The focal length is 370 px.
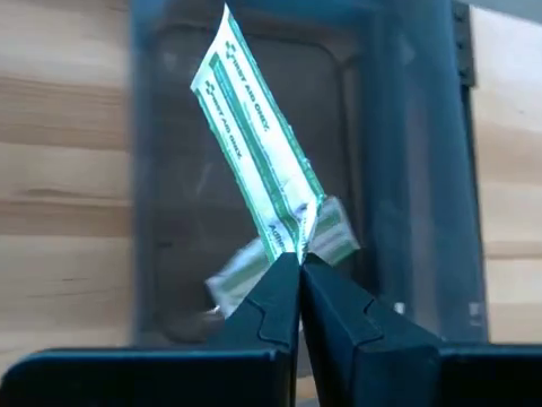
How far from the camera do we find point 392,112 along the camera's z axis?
23.4 cm

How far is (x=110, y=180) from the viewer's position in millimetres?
185

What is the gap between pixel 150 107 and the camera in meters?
0.20

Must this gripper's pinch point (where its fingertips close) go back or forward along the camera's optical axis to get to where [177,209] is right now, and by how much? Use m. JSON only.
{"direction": "forward", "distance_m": 0.085}

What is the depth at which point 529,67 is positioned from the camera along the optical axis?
30.3 centimetres

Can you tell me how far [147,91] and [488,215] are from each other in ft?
0.81

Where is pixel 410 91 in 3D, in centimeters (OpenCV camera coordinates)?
(8.9, -7.2, 23.3)

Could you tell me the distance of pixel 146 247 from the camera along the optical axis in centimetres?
18.6

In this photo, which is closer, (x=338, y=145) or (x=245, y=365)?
(x=245, y=365)

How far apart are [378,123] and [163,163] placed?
5.34 inches

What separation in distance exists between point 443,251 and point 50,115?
241 millimetres

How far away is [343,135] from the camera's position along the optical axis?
0.23 m

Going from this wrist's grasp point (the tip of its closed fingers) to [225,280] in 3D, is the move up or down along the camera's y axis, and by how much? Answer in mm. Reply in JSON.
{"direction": "down", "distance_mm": 23}

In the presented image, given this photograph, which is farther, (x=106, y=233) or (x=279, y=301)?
(x=106, y=233)

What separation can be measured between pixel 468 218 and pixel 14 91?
0.28m

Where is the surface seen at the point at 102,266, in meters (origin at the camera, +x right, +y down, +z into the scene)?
(-0.083, 0.031, 0.178)

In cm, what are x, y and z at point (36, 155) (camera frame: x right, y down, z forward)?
(-11.3, -2.3, 17.5)

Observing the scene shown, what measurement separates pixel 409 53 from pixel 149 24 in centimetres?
16.1

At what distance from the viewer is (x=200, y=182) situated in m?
0.20

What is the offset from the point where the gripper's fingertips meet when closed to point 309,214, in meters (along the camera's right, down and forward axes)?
(0.002, -0.015, 0.005)

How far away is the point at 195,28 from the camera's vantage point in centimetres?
20.8

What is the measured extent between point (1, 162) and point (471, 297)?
0.28 meters

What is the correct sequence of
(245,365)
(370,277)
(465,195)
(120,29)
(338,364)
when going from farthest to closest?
1. (465,195)
2. (370,277)
3. (120,29)
4. (338,364)
5. (245,365)

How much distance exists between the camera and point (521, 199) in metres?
0.28

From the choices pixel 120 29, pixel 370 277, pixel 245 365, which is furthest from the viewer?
pixel 370 277

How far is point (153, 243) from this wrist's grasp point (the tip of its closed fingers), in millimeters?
105

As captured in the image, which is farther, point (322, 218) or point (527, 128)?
point (527, 128)
